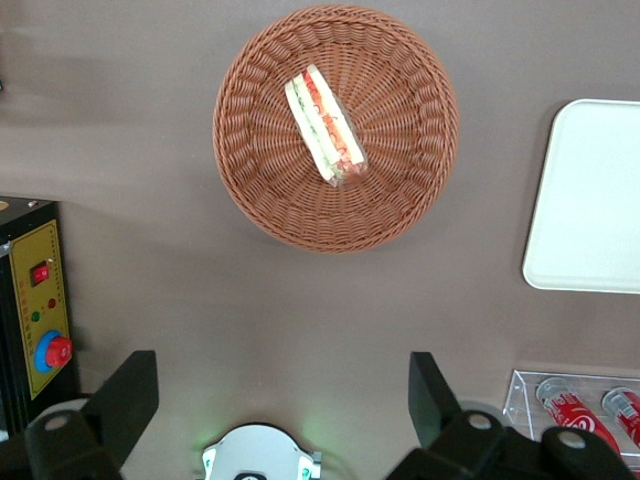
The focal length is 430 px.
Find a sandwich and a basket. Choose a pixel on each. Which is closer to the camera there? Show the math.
Sandwich: pixel (326, 126), depth ≈ 46.4 cm
Basket: pixel (262, 194), depth ≈ 56.1 cm
Depths: 46.4 < 56.1
Closer: sandwich
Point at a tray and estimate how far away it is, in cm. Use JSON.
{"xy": [608, 194], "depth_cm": 57.8}
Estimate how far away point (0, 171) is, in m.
0.591
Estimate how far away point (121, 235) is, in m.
0.616
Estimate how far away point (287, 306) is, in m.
0.645
